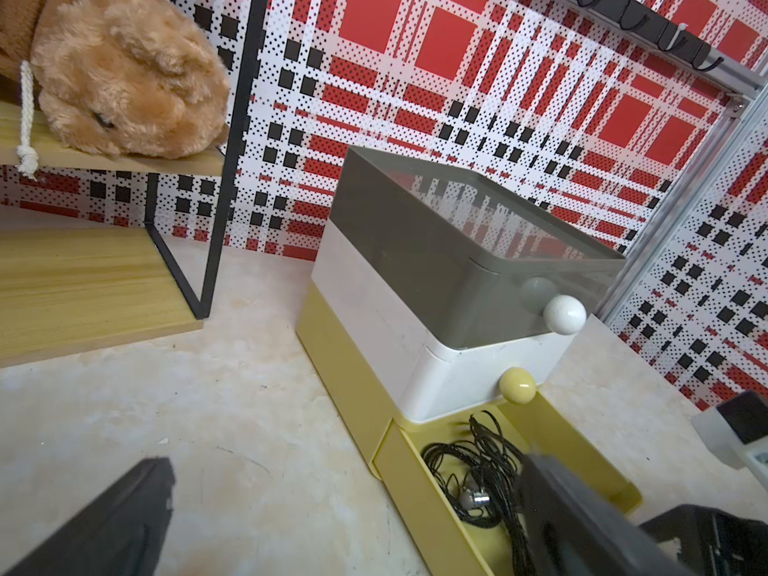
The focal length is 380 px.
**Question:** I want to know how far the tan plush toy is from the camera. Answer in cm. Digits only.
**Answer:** 22.4

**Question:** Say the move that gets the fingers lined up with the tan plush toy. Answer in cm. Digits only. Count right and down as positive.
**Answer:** -17.1, -11.8

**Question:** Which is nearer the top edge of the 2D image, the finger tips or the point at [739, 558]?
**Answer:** the finger tips

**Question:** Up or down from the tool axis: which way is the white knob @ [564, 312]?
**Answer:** down

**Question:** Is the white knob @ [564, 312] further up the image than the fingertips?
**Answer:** yes

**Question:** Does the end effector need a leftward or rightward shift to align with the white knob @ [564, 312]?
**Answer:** right

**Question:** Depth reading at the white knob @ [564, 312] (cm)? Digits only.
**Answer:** 27.7

